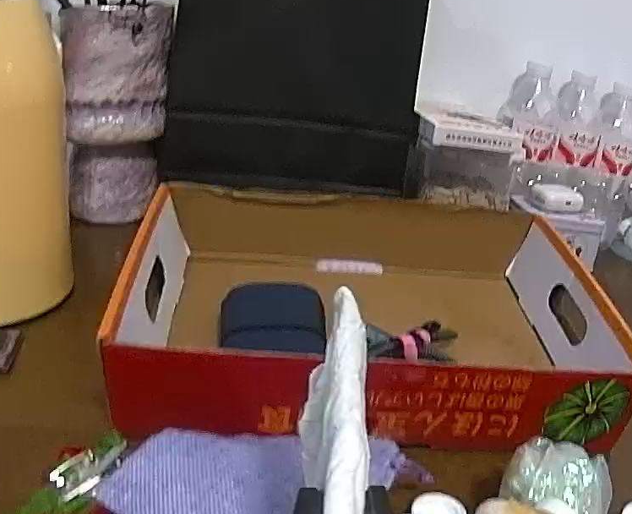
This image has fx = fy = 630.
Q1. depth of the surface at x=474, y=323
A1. 0.493 meters.

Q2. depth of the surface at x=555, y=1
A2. 0.696 meters.

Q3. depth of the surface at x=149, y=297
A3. 0.410 meters.

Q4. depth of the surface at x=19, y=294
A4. 0.446 meters.

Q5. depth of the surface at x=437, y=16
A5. 0.705 meters.

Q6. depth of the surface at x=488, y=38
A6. 0.716 meters.

